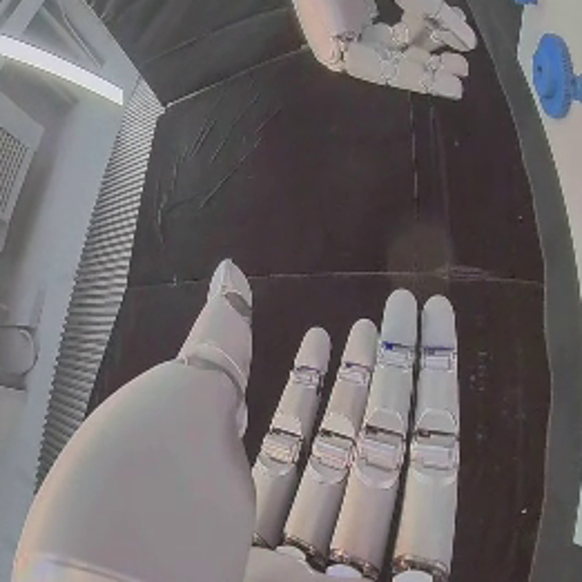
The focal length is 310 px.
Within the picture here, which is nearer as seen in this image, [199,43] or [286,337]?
[286,337]

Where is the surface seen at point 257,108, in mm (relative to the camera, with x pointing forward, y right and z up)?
(1131, -105, 570)

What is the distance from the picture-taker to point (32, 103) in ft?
5.49

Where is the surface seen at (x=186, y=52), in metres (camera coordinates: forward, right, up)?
(1.195, -0.408, 0.877)

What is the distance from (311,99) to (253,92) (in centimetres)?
26.6

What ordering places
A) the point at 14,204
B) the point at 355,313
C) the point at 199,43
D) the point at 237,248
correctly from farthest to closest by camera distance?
the point at 14,204
the point at 199,43
the point at 237,248
the point at 355,313

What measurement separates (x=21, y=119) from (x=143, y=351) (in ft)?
6.61

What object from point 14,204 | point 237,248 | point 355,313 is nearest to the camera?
point 355,313

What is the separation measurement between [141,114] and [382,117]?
4.316 feet

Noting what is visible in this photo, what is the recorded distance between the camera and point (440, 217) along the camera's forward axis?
769 mm

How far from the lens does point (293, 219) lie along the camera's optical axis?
914mm

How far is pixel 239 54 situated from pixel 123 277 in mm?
931

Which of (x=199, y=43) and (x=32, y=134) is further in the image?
(x=32, y=134)

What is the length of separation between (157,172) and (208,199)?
1.226ft

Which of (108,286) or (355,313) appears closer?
(355,313)

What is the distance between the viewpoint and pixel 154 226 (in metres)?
1.15

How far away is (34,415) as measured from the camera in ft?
3.91

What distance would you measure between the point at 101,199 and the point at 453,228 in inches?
63.60

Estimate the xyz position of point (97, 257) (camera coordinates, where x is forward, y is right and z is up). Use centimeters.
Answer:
(130.8, -94.0, 17.2)

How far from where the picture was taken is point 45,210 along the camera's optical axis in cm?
166.9

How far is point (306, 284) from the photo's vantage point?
83.3 centimetres

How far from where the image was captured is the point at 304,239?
0.88 meters

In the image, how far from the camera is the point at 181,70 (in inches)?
49.26
